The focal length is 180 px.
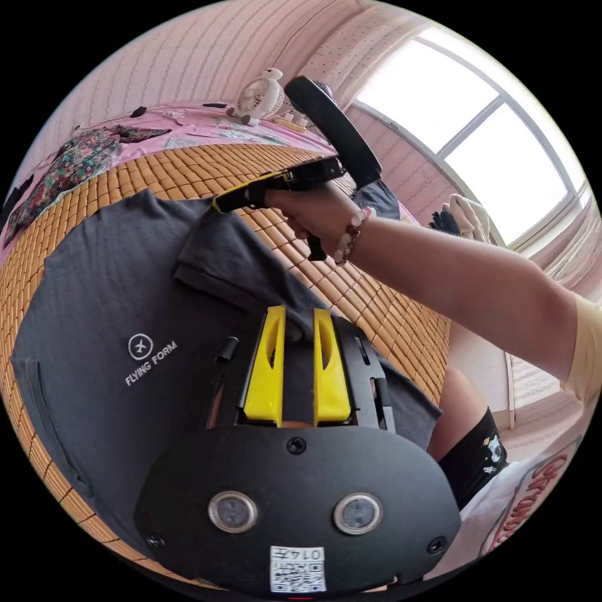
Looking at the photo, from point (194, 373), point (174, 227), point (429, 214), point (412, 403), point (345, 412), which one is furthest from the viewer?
point (429, 214)

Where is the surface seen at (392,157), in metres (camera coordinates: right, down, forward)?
(0.834, -1.382, 1.163)

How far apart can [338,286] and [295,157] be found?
581 millimetres

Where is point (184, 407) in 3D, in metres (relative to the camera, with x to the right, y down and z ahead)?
(-0.124, 0.105, 0.142)

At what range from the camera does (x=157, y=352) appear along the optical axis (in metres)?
0.150

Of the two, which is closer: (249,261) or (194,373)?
(194,373)

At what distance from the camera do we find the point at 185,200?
23.7 centimetres

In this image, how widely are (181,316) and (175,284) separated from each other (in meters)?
0.045

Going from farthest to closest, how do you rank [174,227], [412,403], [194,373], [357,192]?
1. [357,192]
2. [412,403]
3. [174,227]
4. [194,373]

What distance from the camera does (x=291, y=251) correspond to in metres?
0.300

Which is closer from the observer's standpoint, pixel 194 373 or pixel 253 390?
pixel 253 390

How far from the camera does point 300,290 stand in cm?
26.2

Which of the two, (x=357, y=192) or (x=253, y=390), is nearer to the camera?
(x=253, y=390)

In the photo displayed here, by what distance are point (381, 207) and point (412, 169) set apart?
1.286 metres

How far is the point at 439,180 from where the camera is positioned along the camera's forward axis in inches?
40.51

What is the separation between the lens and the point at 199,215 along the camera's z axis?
0.242 metres

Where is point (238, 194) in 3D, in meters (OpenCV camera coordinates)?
(-0.085, -0.149, 0.198)

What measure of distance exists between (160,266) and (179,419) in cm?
18.8

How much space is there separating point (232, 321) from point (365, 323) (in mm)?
217

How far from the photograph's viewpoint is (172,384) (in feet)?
0.479

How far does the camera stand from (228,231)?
25.3cm

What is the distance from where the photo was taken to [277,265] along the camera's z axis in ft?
0.851

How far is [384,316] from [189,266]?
1.154 feet
